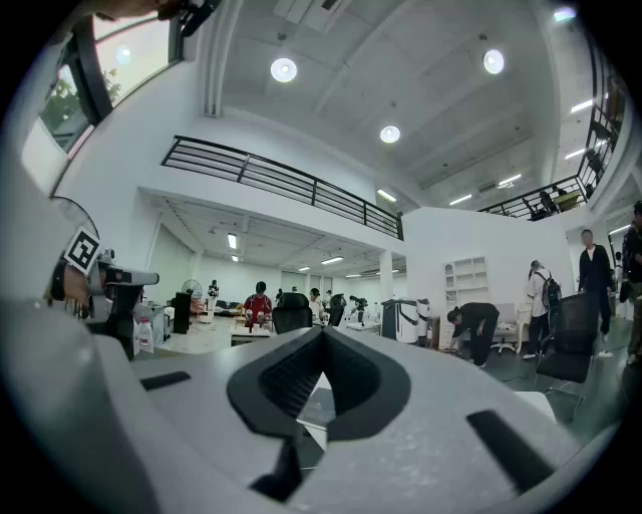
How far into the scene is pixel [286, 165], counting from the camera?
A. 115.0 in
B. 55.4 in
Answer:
A. 115.0 in
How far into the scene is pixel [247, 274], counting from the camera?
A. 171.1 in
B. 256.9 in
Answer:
B. 256.9 in
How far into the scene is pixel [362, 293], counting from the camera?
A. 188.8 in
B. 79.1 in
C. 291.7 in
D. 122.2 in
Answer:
C. 291.7 in
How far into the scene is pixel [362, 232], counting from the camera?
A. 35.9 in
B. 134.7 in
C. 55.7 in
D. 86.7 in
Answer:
B. 134.7 in
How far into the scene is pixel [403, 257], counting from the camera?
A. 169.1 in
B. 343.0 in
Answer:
A. 169.1 in
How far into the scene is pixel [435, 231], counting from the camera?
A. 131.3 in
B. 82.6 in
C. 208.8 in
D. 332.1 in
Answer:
A. 131.3 in
